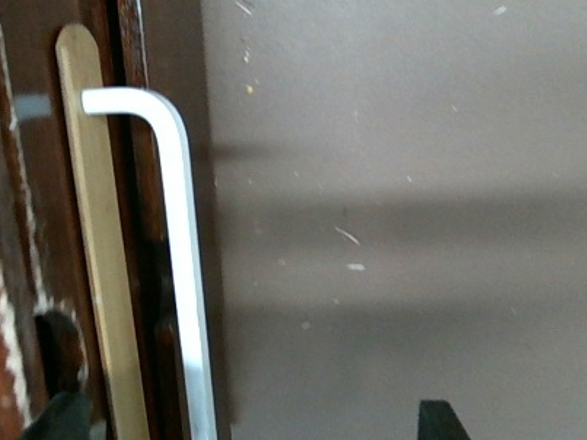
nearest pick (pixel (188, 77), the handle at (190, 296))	handle at (190, 296)
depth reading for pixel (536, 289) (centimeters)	34.8
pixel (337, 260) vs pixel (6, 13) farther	pixel (337, 260)
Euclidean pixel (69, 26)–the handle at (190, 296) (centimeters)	9.6
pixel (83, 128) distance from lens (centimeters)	17.8
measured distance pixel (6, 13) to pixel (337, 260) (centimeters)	24.6
